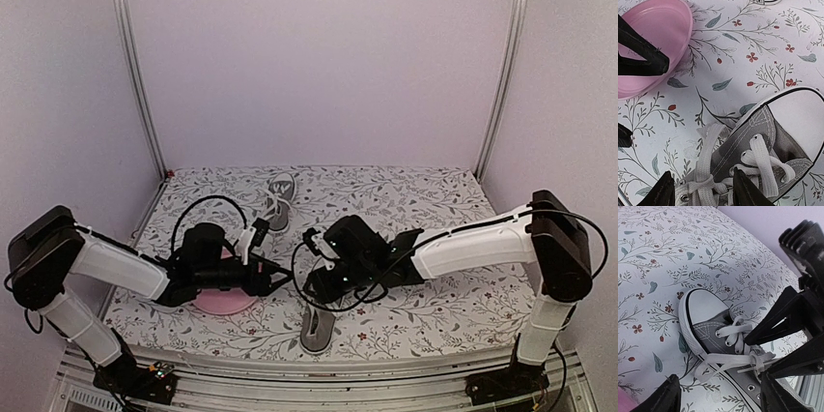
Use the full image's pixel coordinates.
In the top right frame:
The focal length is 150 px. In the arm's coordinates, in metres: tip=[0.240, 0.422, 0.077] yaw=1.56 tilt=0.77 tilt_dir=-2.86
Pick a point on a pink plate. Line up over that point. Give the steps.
Pink plate: at (656, 39)
Spot straight below the gripper: (703, 177)
Offset right in the picture ≈ -0.089 m
Offset up in the picture ≈ 0.183 m
Picture right, in the arm's axes = (cos(yaw), sin(yaw)) = (cos(1.56), sin(1.56)) = (0.011, 1.000)
Picture up, in the arm's axes = (-sin(yaw), cos(yaw)) = (-1.000, 0.011)
Move = offset right × picture right + offset up × picture up = -0.089 × (0.011, 1.000) + 0.183 × (-1.000, 0.011) = (-0.184, -0.087) m
Goal = tip + move = (0.240, 0.422) + (-0.184, -0.087) = (0.056, 0.335) m
Distance to move = √((-0.184)² + (-0.087)²) = 0.204 m
Lined up before moving (within 0.02 m)? 0.204 ≥ 0.02, so no
